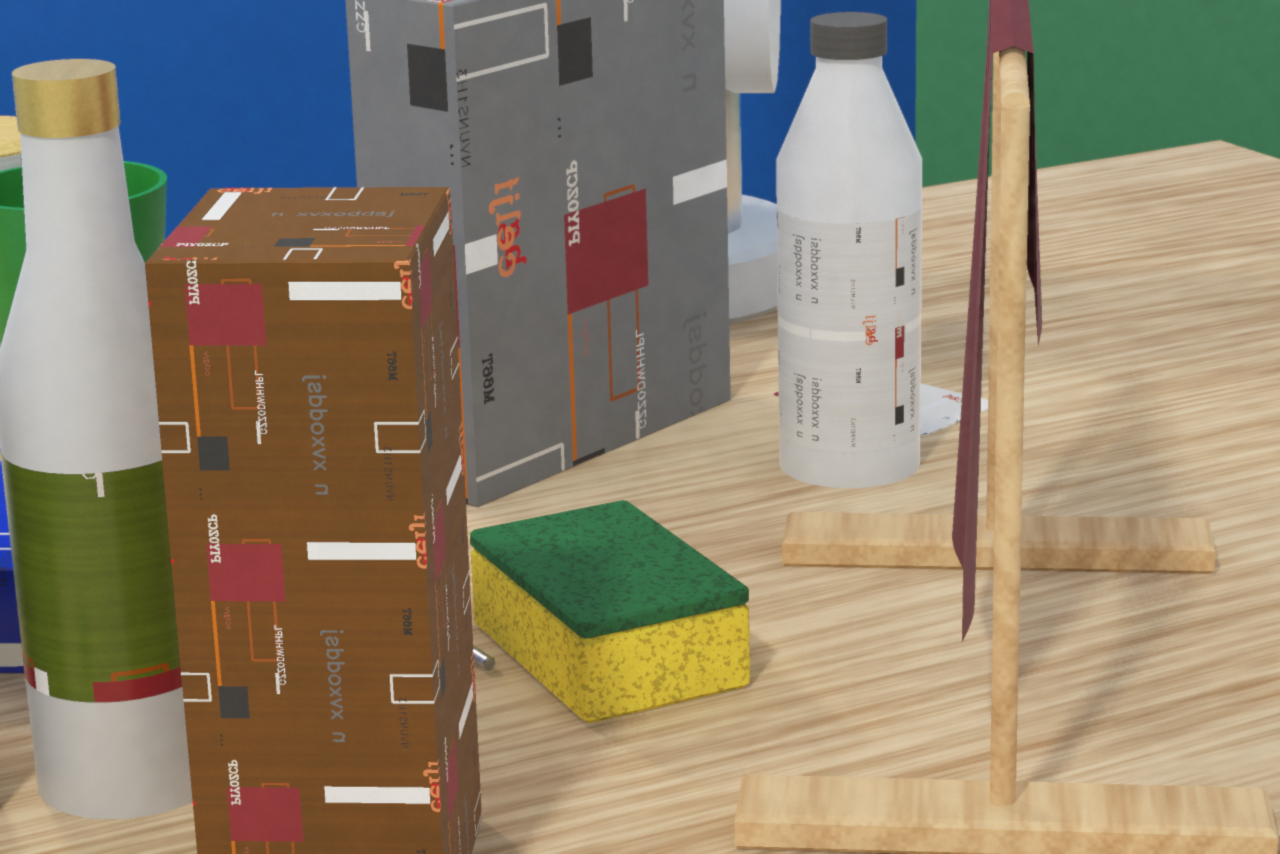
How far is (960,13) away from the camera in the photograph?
17.463 ft

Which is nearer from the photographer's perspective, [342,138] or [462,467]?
[462,467]

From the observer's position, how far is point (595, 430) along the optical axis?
45.88 inches

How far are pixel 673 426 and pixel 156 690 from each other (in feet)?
1.279

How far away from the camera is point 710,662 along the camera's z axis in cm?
93.8

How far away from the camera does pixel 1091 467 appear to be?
3.750ft

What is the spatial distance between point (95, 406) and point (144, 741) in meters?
0.111

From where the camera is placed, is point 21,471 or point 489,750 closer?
point 21,471

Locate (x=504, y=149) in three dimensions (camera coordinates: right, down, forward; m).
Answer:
(-0.053, -0.108, 1.088)

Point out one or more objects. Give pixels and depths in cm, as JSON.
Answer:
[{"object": "bottle", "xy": [849, 269], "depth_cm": 109.7}, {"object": "box", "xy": [318, 519], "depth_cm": 75.2}]

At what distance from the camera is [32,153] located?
819 millimetres

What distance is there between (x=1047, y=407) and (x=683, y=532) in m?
0.211

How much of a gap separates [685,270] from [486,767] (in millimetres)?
349

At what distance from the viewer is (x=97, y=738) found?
86.1 cm

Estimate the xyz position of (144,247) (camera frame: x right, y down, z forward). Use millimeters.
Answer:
(-209, -76, 1177)

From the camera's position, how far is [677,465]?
1.158m

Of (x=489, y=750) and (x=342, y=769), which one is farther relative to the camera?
(x=489, y=750)

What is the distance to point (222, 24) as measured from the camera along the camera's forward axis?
174.2 centimetres
